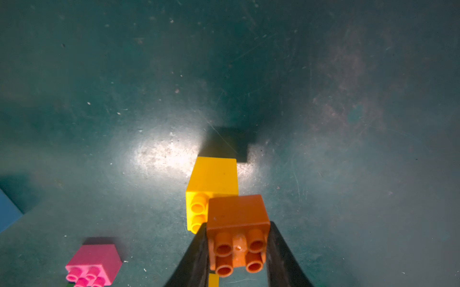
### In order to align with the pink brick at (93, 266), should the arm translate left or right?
left

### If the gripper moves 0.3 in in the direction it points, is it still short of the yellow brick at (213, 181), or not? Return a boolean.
true

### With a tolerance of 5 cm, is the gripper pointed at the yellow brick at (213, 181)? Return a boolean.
true

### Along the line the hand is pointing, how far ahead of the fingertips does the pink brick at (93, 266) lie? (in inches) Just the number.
0.9

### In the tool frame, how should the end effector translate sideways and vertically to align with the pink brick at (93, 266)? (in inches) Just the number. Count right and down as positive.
[-5.1, 3.0]

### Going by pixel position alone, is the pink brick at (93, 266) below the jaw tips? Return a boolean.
true

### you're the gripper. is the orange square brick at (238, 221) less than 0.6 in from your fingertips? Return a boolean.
false

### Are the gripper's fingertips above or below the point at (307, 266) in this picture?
above

